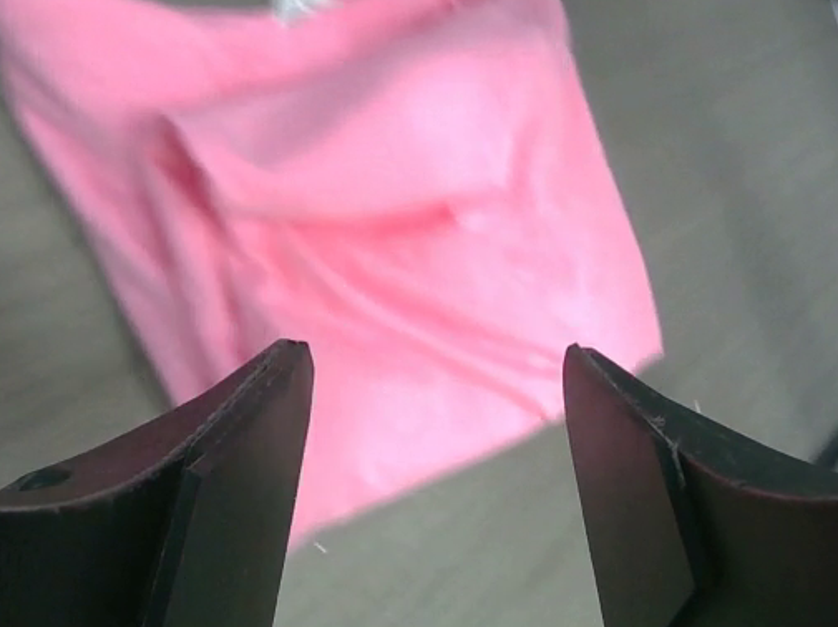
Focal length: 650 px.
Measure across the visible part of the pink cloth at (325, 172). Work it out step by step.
True size ≈ 21.7 cm
Edge pixels: (104, 273), (571, 61)
Size in the image = sqrt((571 - 104)^2 + (273 - 61)^2) = 513 px
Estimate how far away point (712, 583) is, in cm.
6.7
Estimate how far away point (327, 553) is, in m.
0.264
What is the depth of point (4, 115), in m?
0.219
